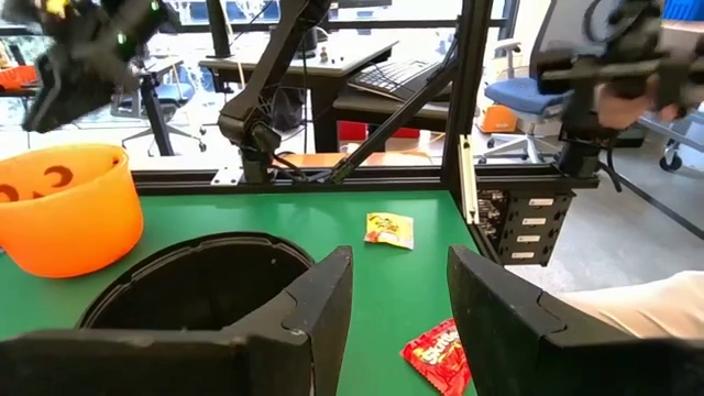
In this photo, the way the black bucket at pixel (x=211, y=278) must go, left or right, to reach the red packet at pixel (x=433, y=353) is right.
From the camera's view, relative to the yellow candy packet at pixel (x=389, y=227), the black bucket at pixel (x=211, y=278) is on the left.
Compared with the yellow candy packet at pixel (x=389, y=227), the red packet at pixel (x=433, y=353) is, in distance from the camera, closer.
The vertical direction in the picture that takes the black bucket at pixel (x=211, y=278) to the red packet at pixel (x=433, y=353) is down.
Looking at the image, the red packet at pixel (x=433, y=353) is positioned relative to the yellow candy packet at pixel (x=389, y=227) in this vertical direction: down.
Pushing the yellow candy packet at pixel (x=389, y=227) to the black bucket at pixel (x=211, y=278) moves it, in depth from the camera, closer
